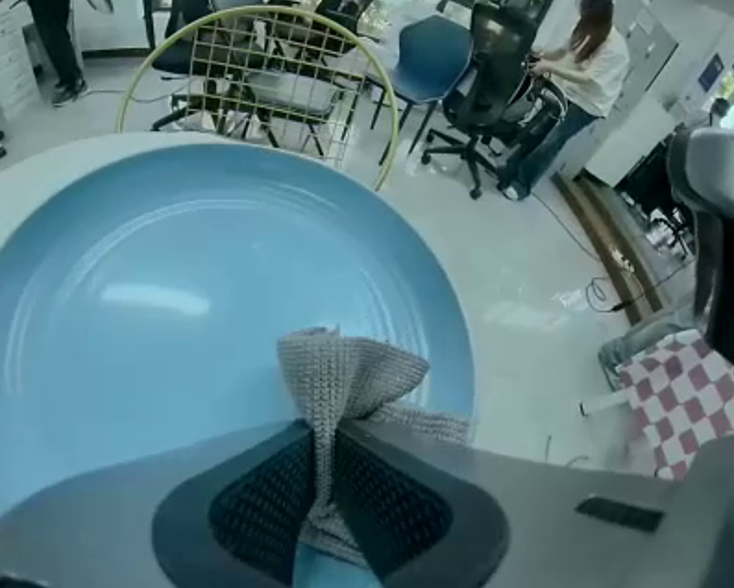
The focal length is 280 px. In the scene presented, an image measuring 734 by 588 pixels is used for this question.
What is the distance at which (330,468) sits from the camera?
0.279 feet

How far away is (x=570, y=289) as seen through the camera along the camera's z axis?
1.586 meters

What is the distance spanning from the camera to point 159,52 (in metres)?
0.362

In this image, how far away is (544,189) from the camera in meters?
2.252

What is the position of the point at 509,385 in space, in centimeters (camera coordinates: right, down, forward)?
(57.1, 36.2, 106.1)

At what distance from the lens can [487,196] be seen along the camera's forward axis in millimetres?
1755

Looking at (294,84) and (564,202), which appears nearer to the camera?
(294,84)

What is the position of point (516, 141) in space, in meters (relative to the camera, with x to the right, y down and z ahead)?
(0.898, -0.868, 1.448)

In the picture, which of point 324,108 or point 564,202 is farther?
point 564,202

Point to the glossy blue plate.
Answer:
(167, 298)

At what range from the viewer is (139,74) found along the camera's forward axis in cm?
35.5

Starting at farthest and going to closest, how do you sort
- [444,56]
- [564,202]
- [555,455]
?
[564,202] → [444,56] → [555,455]

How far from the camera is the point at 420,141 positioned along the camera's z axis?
1.876 metres

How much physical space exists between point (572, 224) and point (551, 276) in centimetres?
94.1

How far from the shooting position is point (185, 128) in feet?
3.852

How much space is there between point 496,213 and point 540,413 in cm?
117.0

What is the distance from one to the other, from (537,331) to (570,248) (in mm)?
1026

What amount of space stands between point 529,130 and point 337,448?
191.4 cm
